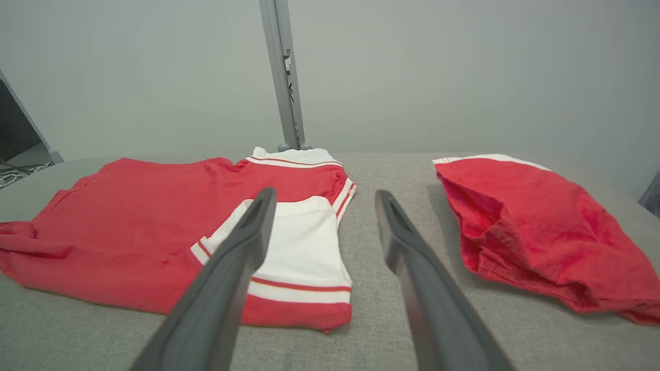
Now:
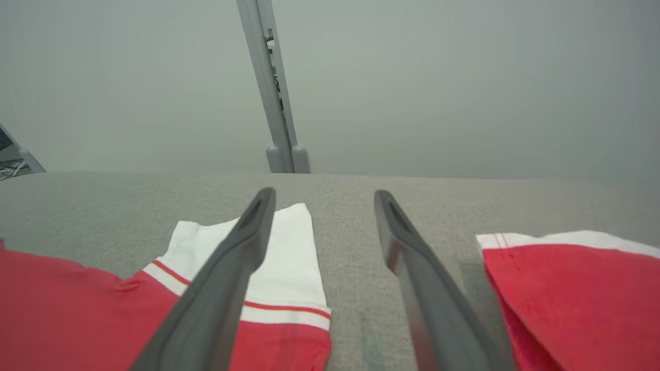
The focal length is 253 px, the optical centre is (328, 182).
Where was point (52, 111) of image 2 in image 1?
[87, 115]
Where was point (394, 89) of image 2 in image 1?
[384, 98]
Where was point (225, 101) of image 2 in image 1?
[247, 108]
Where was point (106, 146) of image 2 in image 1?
[134, 147]
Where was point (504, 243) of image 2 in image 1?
[449, 163]
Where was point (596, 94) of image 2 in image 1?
[537, 100]
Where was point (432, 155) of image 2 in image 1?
[416, 151]
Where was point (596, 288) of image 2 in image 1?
[495, 174]
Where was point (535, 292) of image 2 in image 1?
[462, 176]
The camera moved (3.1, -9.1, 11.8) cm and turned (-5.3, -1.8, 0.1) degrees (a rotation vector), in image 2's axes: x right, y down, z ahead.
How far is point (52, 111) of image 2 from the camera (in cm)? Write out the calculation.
Match in image 1: (87, 115)
Lens distortion: too large to triangulate
Estimated depth ~ 73.7 cm
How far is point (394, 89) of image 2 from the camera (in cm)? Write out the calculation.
Match in image 1: (384, 98)
Lens distortion: small
With the camera's turn undone = (384, 98) rotated by (5.3, 1.8, -0.1) degrees = (394, 70)
Shift in y = 70 - 89 = -19 px
Pixels from centre = 70 - 182 = -112 px
Depth = (focal length * move down - pixels from centre * move ahead) / shift = (253 * (-9.1) - (-112) * 11.8) / (-19) = (-2302.3 - (-1321.6)) / (-19) = -980.7 / (-19) = 51.6 cm
